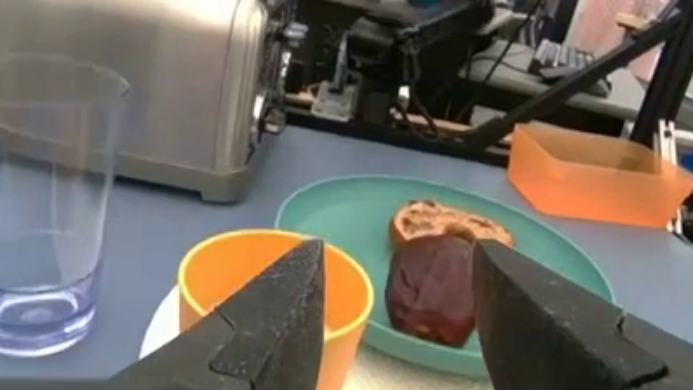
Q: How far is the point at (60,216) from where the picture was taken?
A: 28 centimetres
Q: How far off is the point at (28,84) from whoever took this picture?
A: 30 centimetres
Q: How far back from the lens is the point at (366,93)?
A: 76 centimetres
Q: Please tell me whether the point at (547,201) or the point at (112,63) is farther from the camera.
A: the point at (547,201)
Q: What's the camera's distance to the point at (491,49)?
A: 109 centimetres
